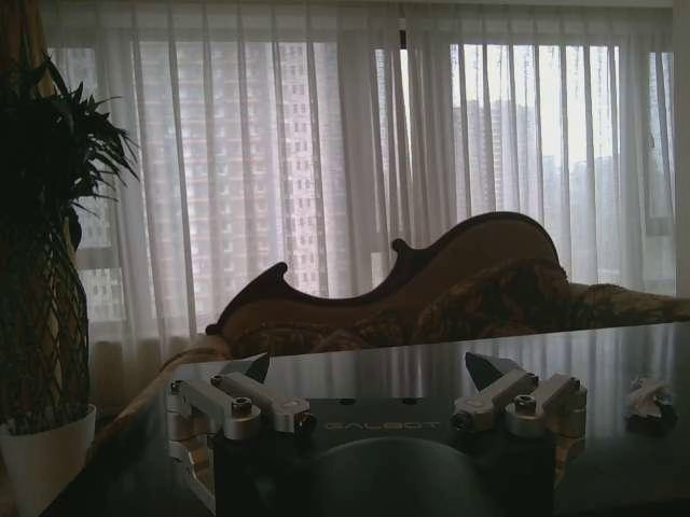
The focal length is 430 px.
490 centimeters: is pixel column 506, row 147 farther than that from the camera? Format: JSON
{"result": false}
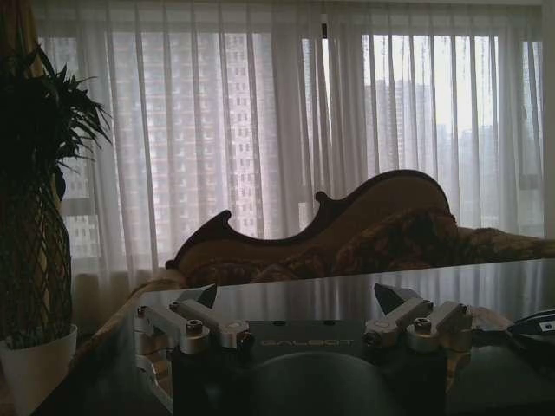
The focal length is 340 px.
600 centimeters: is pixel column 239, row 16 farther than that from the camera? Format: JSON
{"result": false}
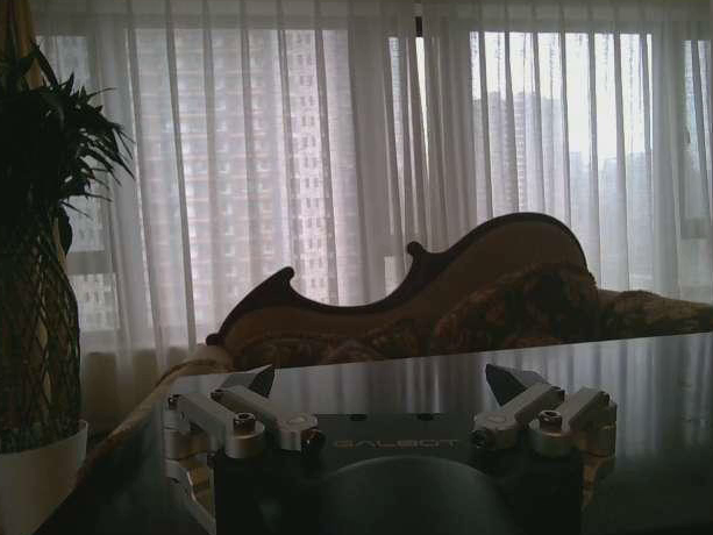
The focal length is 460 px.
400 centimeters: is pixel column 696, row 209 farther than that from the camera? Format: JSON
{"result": false}
